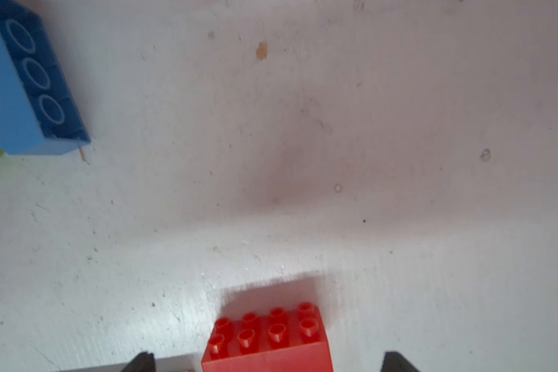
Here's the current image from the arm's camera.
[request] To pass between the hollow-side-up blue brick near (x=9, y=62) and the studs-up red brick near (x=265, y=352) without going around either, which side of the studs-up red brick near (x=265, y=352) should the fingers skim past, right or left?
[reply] left
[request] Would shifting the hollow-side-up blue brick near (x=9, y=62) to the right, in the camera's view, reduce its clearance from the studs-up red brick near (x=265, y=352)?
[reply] yes
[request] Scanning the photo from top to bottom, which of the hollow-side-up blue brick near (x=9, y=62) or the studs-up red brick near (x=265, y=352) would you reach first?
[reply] the hollow-side-up blue brick
